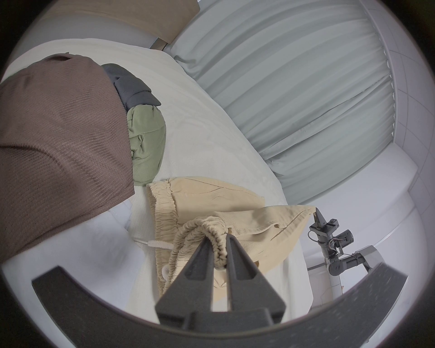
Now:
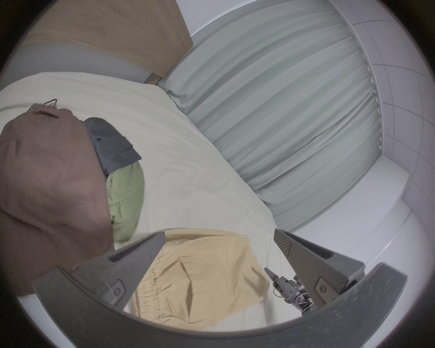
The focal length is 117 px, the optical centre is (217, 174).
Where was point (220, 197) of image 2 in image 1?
[237, 158]
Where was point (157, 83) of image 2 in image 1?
[163, 49]
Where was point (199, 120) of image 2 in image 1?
[209, 86]
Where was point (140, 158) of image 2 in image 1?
[159, 103]
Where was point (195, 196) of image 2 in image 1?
[214, 151]
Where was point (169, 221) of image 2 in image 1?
[192, 169]
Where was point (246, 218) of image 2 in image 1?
[261, 183]
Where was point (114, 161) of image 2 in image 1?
[134, 97]
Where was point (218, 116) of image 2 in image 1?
[229, 81]
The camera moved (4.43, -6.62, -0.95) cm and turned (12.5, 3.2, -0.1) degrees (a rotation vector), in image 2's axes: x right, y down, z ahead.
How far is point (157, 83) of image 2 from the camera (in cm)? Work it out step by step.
Match in image 1: (163, 49)
Lens distortion: too large to triangulate
Depth ~ 76.3 cm
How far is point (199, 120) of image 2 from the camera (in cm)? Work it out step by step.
Match in image 1: (209, 86)
Lens distortion: too large to triangulate
Depth ~ 101.6 cm
